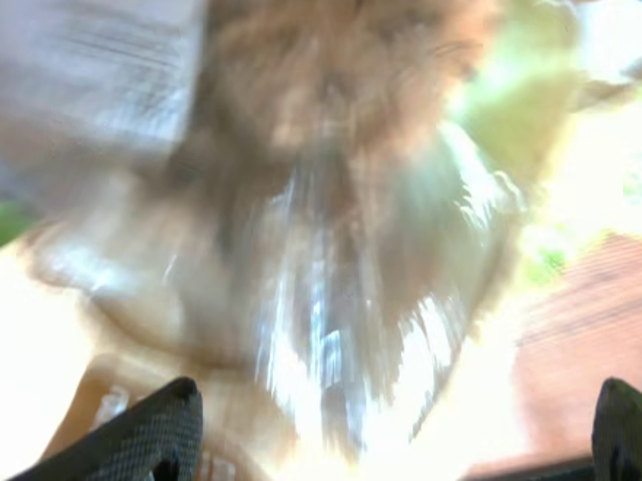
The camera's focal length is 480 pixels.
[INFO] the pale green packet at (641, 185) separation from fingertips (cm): 12.4
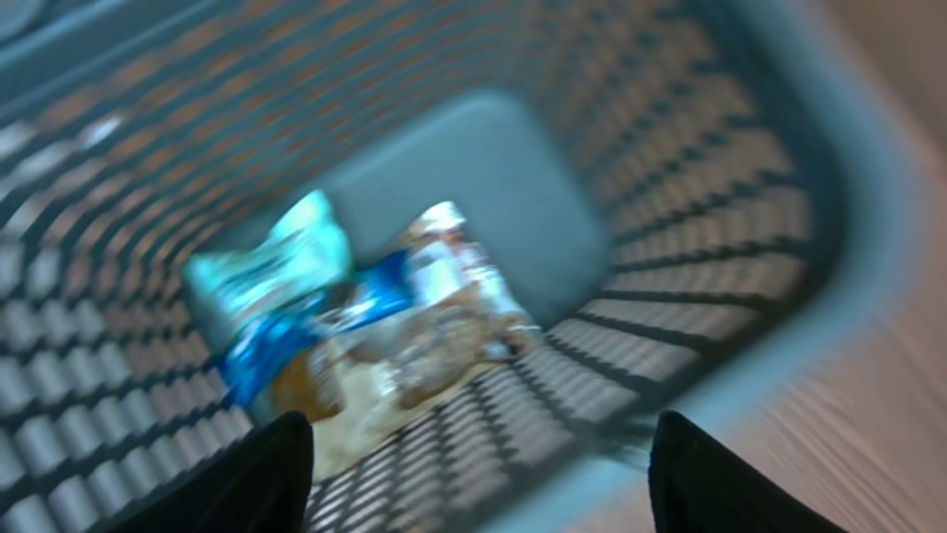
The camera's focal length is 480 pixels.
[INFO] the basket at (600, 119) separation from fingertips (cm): 30.9
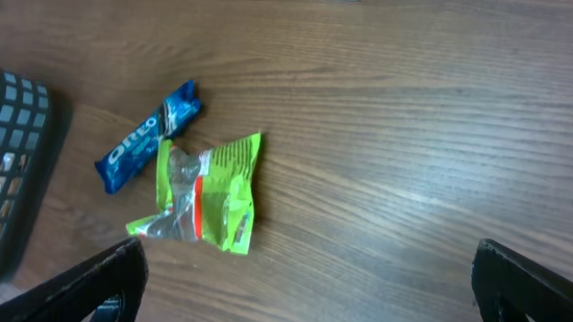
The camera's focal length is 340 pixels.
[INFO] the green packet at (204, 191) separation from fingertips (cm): 30.2
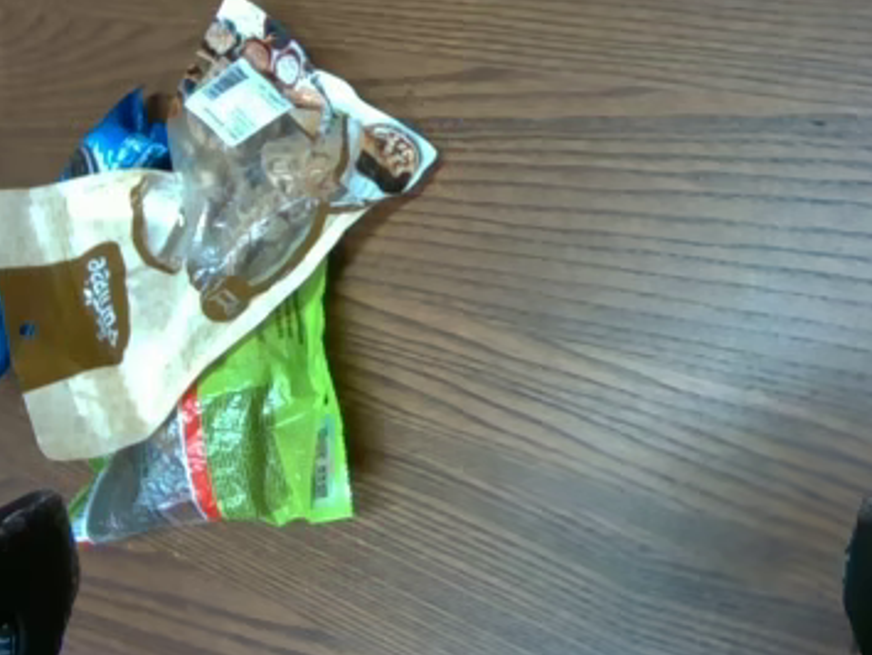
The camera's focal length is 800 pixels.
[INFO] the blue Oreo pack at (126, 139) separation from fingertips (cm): 39.6
